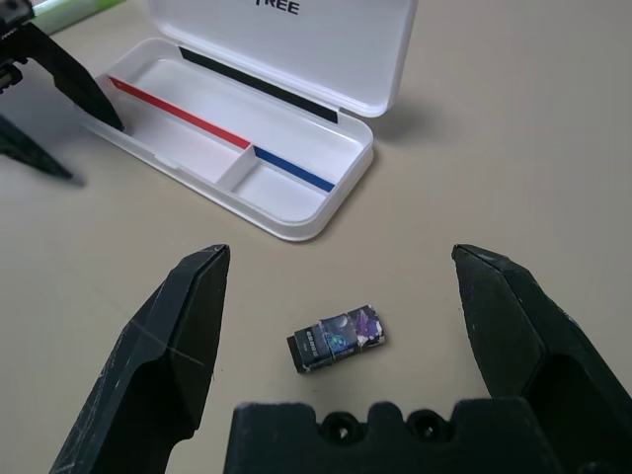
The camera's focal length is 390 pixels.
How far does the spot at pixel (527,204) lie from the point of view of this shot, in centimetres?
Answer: 20.9
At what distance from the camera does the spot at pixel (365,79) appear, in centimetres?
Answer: 22.4
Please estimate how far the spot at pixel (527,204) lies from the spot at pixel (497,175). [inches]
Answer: 0.9
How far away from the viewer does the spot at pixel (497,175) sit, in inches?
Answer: 8.7
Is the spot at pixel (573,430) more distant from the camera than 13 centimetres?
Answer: no
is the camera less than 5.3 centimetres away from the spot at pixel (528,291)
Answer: no
